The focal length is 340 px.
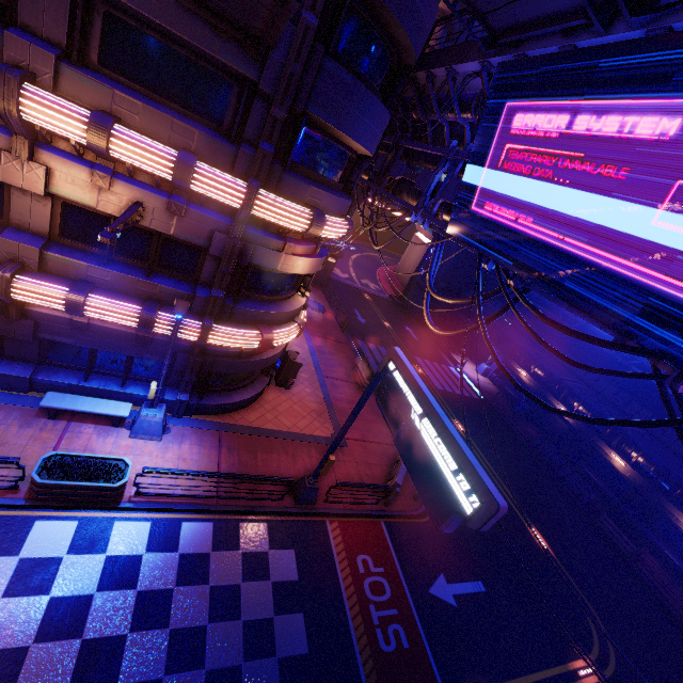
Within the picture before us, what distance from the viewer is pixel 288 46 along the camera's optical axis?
847cm

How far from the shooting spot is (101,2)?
775 cm

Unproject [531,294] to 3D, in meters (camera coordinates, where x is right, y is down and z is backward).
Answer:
(17.71, -4.42, -31.75)

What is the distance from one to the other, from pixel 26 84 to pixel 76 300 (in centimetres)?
501

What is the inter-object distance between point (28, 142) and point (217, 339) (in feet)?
22.0

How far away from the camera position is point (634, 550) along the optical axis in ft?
64.5

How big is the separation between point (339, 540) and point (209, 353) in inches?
334

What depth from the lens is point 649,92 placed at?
561cm

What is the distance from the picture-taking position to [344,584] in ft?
37.4

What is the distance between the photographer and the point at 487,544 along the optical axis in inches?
625

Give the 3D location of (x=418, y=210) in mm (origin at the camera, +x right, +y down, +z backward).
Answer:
(2878, -4863, -12703)

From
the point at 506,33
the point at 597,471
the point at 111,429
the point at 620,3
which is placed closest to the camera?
the point at 620,3

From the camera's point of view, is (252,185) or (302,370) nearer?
(252,185)

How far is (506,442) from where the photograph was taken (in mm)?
25500

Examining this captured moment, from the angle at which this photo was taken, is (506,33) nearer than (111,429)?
Yes

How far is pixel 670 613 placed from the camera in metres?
17.6

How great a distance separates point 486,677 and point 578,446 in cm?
2142

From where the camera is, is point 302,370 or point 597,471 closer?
point 302,370

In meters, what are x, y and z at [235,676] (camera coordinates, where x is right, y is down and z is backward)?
(-2.60, 8.20, -8.37)

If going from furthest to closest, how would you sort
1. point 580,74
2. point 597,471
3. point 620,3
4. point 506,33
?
point 597,471 > point 506,33 > point 580,74 > point 620,3

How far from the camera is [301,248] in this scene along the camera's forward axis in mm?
12352

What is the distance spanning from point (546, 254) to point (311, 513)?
37.8 ft

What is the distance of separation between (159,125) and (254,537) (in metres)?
12.5
